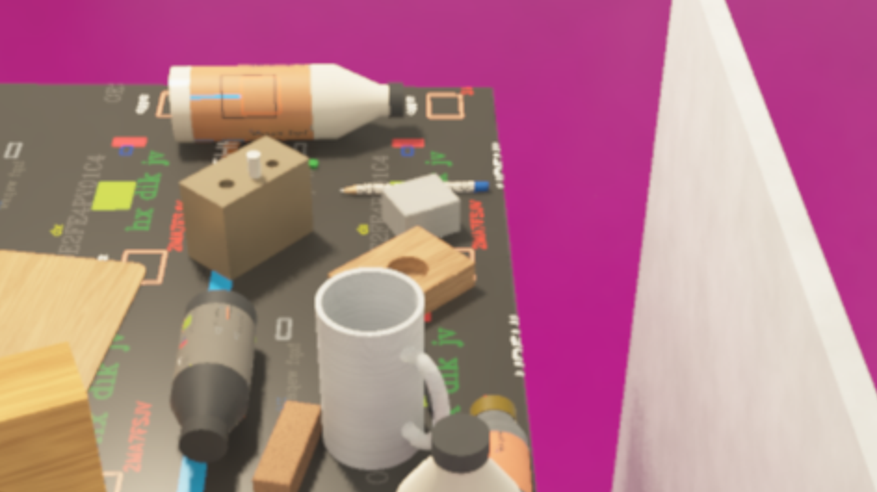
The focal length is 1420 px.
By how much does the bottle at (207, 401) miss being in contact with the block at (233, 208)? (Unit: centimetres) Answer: 7
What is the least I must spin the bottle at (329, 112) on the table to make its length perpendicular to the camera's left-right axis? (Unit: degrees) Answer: 85
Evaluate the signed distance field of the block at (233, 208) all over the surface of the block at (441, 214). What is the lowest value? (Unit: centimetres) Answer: 5
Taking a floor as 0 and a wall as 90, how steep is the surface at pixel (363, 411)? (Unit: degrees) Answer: 90
